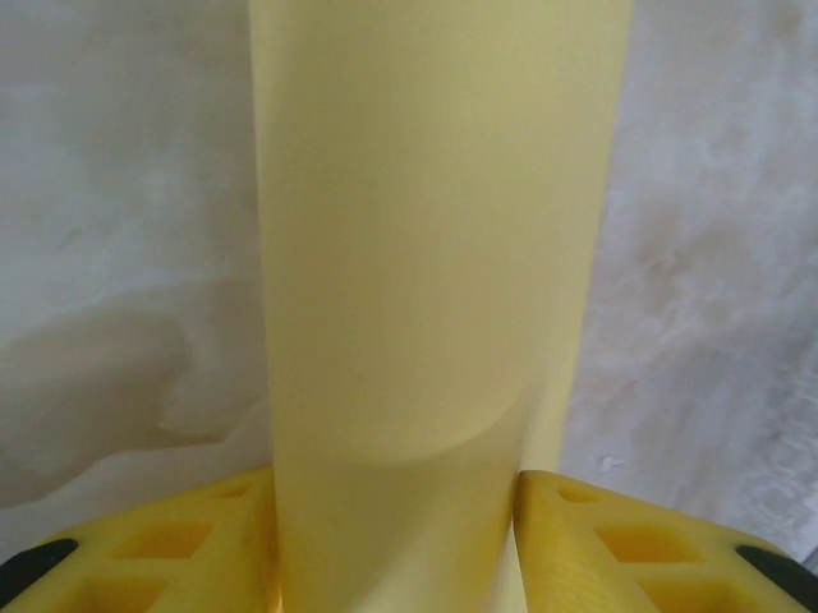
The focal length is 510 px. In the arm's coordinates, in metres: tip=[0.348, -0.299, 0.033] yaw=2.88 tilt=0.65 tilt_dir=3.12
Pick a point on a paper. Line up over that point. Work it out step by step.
Paper: at (435, 256)
Going straight down, the gripper lands at: (404, 494)
Error right in the image ≈ 0.001 m
Error up in the image ≈ 0.047 m
Image right, in the arm's axes = (cos(yaw), sin(yaw)) = (cos(2.88), sin(2.88)) = (-0.966, 0.259)
Image up, in the arm's axes = (-sin(yaw), cos(yaw)) = (-0.259, -0.966)
Move = error right × image right + error up × image up = 0.001 × (-0.966, 0.259) + 0.047 × (-0.259, -0.966) = (-0.013, -0.045) m
Target = tip + move = (0.348, -0.299) + (-0.013, -0.045) = (0.335, -0.344) m
Length of the move = √((-0.013)² + (-0.045)²) = 0.047 m
Lined up before the move (within 0.02 m)? 0.047 ≥ 0.02, so no
